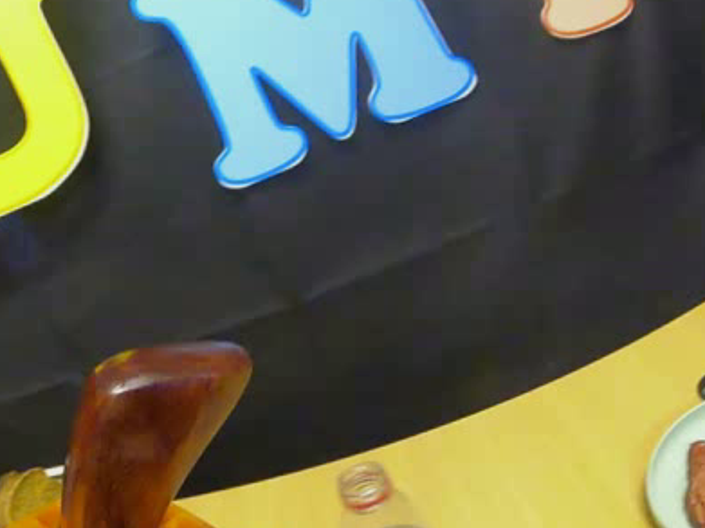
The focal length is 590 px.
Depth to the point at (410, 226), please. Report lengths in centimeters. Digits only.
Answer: 71.4
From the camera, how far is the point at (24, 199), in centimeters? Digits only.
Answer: 61.5
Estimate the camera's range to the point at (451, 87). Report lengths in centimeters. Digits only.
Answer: 67.8
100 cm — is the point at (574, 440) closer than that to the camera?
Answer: Yes
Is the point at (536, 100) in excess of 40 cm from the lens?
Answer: Yes
